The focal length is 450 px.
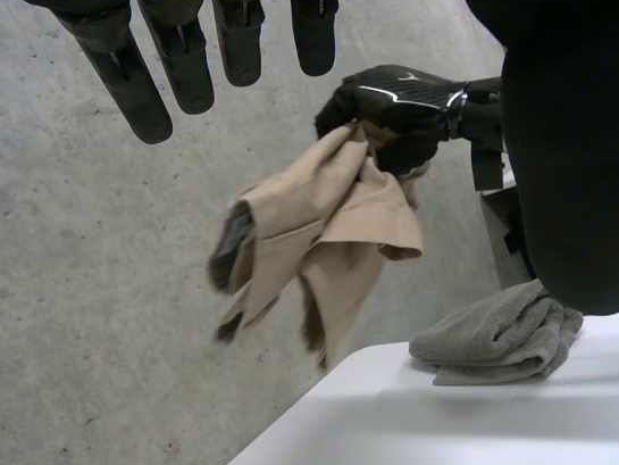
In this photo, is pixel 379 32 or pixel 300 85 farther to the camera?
pixel 379 32

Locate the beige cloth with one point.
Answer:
(317, 240)

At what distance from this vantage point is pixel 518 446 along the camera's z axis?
1.428ft

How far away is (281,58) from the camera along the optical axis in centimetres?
102.4

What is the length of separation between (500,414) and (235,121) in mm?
675

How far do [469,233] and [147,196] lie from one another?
3.753 ft

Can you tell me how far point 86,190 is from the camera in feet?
2.091

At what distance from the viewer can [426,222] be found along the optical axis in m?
1.315

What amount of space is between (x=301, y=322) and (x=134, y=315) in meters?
0.327

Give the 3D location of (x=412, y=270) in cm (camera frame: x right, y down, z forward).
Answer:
(28.0, 10.2, 119.8)

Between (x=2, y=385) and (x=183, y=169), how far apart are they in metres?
0.398

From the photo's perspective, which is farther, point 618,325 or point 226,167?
point 226,167

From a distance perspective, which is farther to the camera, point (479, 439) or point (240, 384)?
point (240, 384)

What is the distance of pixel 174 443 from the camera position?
62.7cm

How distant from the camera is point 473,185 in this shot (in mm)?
1645

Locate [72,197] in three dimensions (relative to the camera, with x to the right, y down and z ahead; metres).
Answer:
(-0.324, -0.048, 0.621)

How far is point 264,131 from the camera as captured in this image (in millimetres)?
925

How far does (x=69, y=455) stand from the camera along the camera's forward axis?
53.8 cm
